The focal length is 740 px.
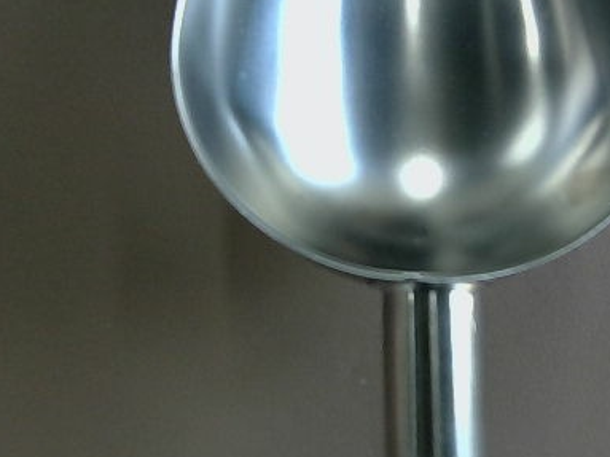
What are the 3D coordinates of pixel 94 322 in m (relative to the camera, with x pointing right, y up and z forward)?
(-0.058, -0.026, 0.213)

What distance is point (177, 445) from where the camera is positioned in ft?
0.694

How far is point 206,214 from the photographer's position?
0.685 ft

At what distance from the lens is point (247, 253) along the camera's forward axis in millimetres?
208

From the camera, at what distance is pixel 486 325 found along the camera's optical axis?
20.2 cm

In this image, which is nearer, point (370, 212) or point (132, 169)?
point (370, 212)

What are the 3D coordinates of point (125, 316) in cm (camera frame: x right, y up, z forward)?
(-5.0, -2.4, 21.2)

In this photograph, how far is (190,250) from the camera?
0.209 meters

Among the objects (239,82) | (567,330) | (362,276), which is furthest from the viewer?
(567,330)

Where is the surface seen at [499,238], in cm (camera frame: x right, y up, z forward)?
(3.6, -0.2, 13.3)

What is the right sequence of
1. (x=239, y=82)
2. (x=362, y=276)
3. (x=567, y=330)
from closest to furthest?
(x=362, y=276)
(x=239, y=82)
(x=567, y=330)

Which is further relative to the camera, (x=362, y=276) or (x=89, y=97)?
(x=89, y=97)

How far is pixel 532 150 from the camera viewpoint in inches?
5.55

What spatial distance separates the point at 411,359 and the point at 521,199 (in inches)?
1.77

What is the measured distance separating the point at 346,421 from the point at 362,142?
0.311 feet

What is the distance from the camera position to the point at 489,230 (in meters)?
0.134

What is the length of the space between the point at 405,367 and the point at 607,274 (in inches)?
4.38

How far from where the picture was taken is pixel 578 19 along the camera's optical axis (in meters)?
0.144

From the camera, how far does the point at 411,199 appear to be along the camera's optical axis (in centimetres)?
13.9

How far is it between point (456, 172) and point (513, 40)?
1.17 inches

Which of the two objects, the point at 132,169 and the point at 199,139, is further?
the point at 132,169

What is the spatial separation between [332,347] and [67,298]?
0.247ft
